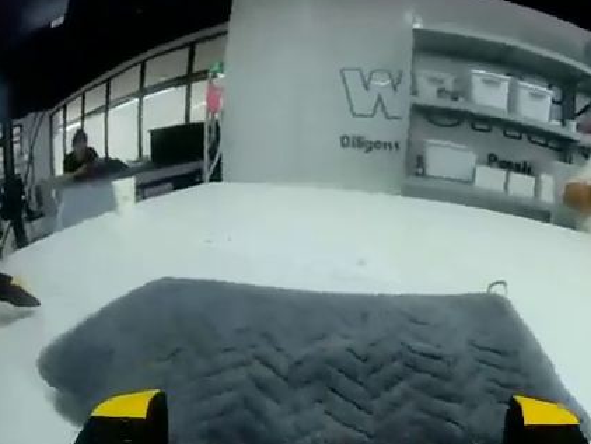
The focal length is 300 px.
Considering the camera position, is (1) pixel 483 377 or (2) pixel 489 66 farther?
(2) pixel 489 66

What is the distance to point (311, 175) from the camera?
271.6 centimetres

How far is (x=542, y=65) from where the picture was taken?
1.459 m

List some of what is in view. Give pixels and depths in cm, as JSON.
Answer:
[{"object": "folded grey towel", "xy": [311, 371], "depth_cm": 15.2}]

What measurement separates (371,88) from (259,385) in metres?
2.647

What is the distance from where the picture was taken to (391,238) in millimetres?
484

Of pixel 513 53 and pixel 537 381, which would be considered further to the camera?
pixel 513 53

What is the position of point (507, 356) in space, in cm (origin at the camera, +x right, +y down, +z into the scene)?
(13.7, 8.3, 14.2)

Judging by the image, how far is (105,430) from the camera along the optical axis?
0.060 metres

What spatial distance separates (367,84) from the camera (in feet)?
7.796

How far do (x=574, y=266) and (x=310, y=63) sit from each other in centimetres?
261.4

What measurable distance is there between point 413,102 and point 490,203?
3.366 ft

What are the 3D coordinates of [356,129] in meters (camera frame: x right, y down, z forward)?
(0.516, -0.826, 2.500)

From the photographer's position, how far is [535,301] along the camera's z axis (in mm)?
265

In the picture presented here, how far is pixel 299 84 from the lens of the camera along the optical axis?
252.3 centimetres

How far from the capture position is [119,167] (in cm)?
220.6

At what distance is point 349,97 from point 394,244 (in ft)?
7.633

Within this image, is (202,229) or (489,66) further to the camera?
(489,66)
